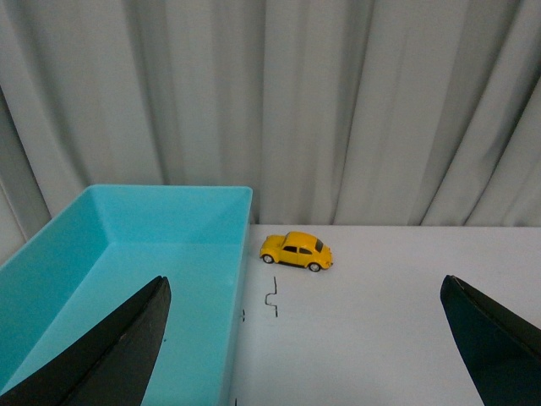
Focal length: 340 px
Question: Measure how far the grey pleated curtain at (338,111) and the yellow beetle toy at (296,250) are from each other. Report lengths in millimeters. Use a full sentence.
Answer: The 3D distance between the grey pleated curtain at (338,111) and the yellow beetle toy at (296,250) comes to 205 millimeters.

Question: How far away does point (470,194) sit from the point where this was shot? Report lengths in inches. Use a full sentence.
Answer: The z-distance from the camera to point (470,194) is 21.8 inches.

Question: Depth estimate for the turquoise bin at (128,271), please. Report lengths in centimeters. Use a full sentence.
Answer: From where the picture was taken, the turquoise bin at (128,271) is about 48.2 centimeters away.

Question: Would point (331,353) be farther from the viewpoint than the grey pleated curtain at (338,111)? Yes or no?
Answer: No

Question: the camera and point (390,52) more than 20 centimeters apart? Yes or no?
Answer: Yes

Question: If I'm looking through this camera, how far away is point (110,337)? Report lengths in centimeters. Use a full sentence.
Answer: From the lens, point (110,337) is about 7.2 centimeters away.

